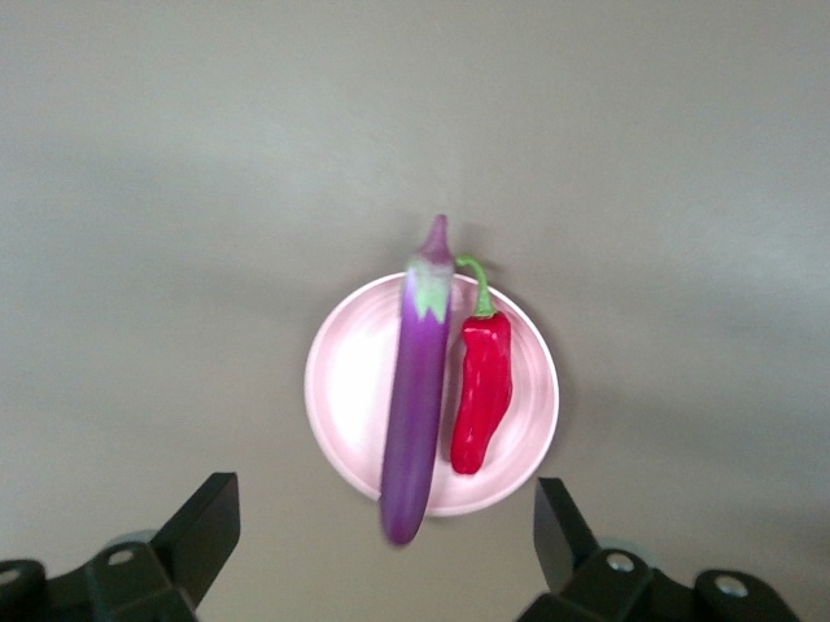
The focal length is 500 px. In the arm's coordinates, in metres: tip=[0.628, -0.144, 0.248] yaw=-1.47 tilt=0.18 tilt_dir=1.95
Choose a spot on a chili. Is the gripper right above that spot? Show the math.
Chili: pixel (483, 390)
Where the gripper would land: (459, 352)
Gap right in the image ≈ 0.020 m
Gap up in the image ≈ -0.021 m
Image right, in the arm's axes = (cos(yaw), sin(yaw)) = (cos(-1.47), sin(-1.47)) = (0.101, -0.995)
Image up, in the arm's axes = (-sin(yaw), cos(yaw)) = (0.995, 0.101)
Move = gap right × image right + gap up × image up = 0.020 × (0.101, -0.995) + (-0.021) × (0.995, 0.101) = (-0.019, -0.022) m
Target = tip + move = (0.628, -0.144) + (-0.019, -0.022) = (0.609, -0.166) m
Length of the move = √((-0.019)² + (-0.022)²) = 0.029 m
Lined up (within 0.02 m)? 0.029 ≥ 0.02, so no
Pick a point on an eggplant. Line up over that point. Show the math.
Eggplant: pixel (422, 403)
Where the gripper would land: (459, 352)
Gap right in the image ≈ -0.023 m
Gap up in the image ≈ -0.027 m
Image right, in the arm's axes = (cos(yaw), sin(yaw)) = (cos(-1.47), sin(-1.47)) = (0.101, -0.995)
Image up, in the arm's axes = (-sin(yaw), cos(yaw)) = (0.995, 0.101)
Move = gap right × image right + gap up × image up = -0.023 × (0.101, -0.995) + (-0.027) × (0.995, 0.101) = (-0.029, 0.020) m
Target = tip + move = (0.628, -0.144) + (-0.029, 0.020) = (0.599, -0.124) m
Length of the move = √((-0.029)² + 0.020²) = 0.035 m
Lined up before the move (within 0.02 m)? 0.035 ≥ 0.02, so no
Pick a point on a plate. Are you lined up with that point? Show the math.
Plate: pixel (352, 390)
Where the gripper would land: (459, 352)
Gap right in the image ≈ -0.090 m
Gap up in the image ≈ -0.033 m
Image right, in the arm's axes = (cos(yaw), sin(yaw)) = (cos(-1.47), sin(-1.47)) = (0.101, -0.995)
Image up, in the arm's axes = (-sin(yaw), cos(yaw)) = (0.995, 0.101)
Move = gap right × image right + gap up × image up = -0.090 × (0.101, -0.995) + (-0.033) × (0.995, 0.101) = (-0.042, 0.086) m
Target = tip + move = (0.628, -0.144) + (-0.042, 0.086) = (0.586, -0.058) m
Length of the move = √((-0.042)² + 0.086²) = 0.096 m
Lined up (within 0.02 m)? 0.096 ≥ 0.02, so no
